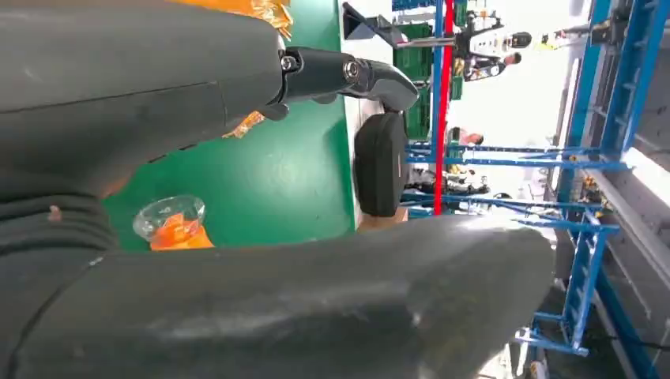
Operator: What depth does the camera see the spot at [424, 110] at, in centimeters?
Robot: 299.0 centimeters
